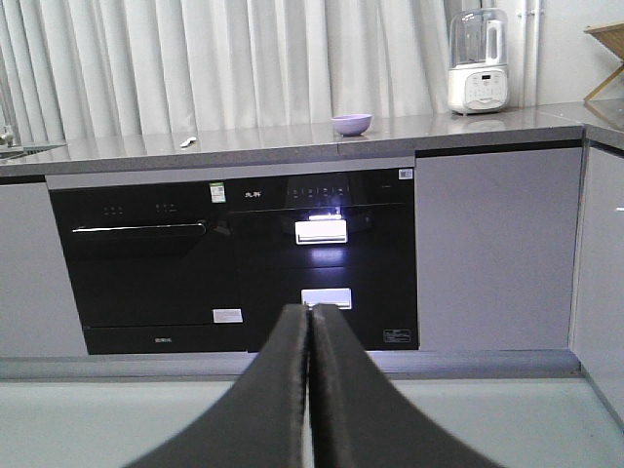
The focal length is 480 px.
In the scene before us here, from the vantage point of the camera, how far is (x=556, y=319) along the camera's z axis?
5.001 feet

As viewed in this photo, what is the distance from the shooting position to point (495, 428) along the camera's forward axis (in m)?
1.395

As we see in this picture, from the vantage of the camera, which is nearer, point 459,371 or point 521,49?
point 459,371

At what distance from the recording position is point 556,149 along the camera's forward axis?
1.360 metres

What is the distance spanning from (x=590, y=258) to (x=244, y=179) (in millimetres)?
1030

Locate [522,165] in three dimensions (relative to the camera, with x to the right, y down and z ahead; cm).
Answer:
(60.6, -15.4, 138.4)

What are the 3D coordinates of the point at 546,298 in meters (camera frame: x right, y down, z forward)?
(0.733, 0.248, 1.505)

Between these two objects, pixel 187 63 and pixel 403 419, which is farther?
pixel 187 63

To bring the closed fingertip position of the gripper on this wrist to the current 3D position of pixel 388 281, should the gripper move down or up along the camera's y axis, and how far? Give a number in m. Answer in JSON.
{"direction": "down", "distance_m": 0.171}

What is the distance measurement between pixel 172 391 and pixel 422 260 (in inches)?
38.39

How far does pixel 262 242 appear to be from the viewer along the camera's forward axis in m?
1.560

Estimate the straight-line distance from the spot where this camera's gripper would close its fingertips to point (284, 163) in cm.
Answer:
136.5

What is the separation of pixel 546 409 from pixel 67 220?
1615mm

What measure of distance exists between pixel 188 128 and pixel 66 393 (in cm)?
114.6

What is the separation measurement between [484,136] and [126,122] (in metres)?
1.546

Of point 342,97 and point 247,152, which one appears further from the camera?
point 342,97

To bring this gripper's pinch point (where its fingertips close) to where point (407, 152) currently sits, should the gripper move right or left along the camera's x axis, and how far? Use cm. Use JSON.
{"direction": "right", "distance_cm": 28.5}

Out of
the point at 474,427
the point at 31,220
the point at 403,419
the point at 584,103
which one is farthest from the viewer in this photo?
the point at 584,103

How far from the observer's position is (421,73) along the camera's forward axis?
1.937 metres

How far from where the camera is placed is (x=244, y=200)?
1523 mm

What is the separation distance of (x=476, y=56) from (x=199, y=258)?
1.256 m

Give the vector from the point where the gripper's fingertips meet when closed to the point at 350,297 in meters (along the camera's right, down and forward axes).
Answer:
(0.134, 0.231, 1.467)

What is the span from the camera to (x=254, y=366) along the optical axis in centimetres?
8.4

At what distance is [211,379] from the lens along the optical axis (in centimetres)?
174.7

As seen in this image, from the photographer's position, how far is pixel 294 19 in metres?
1.935

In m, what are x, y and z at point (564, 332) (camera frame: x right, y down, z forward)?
(0.804, 0.361, 1.536)

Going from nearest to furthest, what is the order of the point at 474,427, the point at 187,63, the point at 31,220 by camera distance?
the point at 474,427 < the point at 31,220 < the point at 187,63
